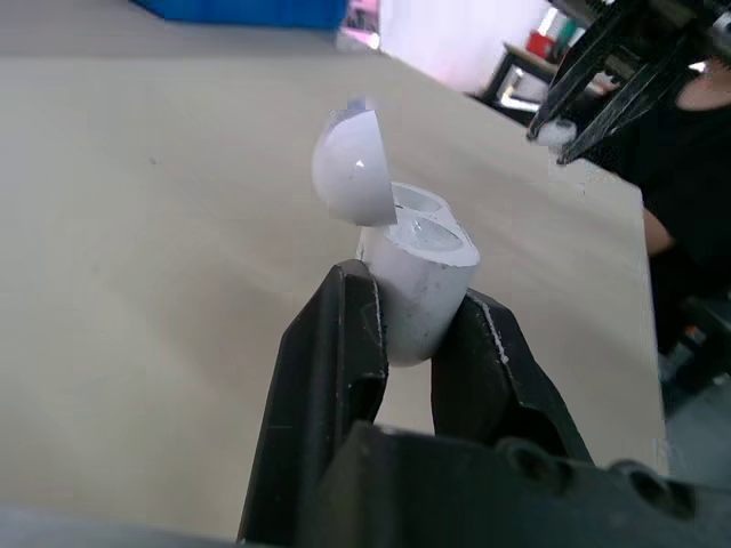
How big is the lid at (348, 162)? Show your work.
Physical size ~ 2.0 cm
Edges: (340, 111), (359, 225)
Size in the image = sqrt((359 - 340)**2 + (225 - 111)**2) = 116 px
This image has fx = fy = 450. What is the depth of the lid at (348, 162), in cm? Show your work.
Distance = focal length * physical size / size in the image = 450 * 2.0 / 116 = 7.8 cm
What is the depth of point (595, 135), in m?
0.183
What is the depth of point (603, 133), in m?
0.182
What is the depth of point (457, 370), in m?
0.076
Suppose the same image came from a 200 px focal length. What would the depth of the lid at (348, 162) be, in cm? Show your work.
Distance = focal length * physical size / size in the image = 200 * 2.0 / 116 = 3.4 cm
